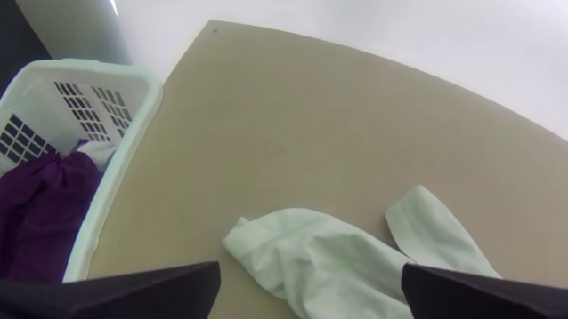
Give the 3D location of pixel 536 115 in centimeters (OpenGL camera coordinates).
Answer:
(51.5, 10.9, -47.4)

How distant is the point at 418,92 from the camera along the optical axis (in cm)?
38.8

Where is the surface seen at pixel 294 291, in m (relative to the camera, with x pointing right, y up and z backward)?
(0.008, -0.117, -0.254)

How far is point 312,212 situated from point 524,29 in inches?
18.30

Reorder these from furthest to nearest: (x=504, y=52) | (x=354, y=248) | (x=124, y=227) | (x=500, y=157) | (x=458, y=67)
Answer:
(x=458, y=67), (x=504, y=52), (x=500, y=157), (x=124, y=227), (x=354, y=248)

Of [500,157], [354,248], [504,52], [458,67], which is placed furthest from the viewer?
[458,67]

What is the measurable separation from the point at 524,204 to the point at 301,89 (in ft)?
1.109

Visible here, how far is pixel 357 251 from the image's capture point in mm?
260

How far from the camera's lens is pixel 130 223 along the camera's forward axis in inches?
11.88

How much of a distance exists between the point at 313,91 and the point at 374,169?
0.125 m

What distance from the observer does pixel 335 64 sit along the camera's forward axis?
1.330ft

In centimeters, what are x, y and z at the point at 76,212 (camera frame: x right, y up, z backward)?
(-32.2, -7.1, -39.0)

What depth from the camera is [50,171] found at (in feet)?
1.360

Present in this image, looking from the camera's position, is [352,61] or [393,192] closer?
[393,192]

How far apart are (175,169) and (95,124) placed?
0.353 m

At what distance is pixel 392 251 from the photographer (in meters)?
0.254

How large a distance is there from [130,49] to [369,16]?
25.99 inches

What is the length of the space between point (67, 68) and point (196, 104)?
0.929 feet

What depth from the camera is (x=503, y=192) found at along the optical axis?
322mm

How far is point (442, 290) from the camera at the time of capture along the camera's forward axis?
0.072 m

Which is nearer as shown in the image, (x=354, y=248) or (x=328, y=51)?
(x=354, y=248)

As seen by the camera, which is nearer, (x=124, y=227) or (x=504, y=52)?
(x=124, y=227)

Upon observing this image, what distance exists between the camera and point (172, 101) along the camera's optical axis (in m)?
0.375
